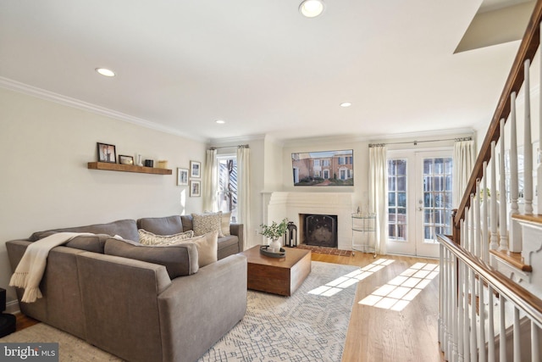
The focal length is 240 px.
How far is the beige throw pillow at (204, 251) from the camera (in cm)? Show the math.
Edges: (187, 242), (217, 231)
Actual size ≈ 27.5 cm
Size in pixels = √((217 − 187)² + (242 − 231)²) = 32 px
Distance = focal length × actual size ÷ size in pixels = 240 × 27.5 ÷ 32 = 206.2 cm
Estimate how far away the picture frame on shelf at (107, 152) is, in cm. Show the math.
Edges: (106, 143), (106, 162)
Actual size ≈ 27.2 cm
Size in pixels = 162 − 143 = 19 px
Distance = focal length × actual size ÷ size in pixels = 240 × 27.2 ÷ 19 = 343.6 cm
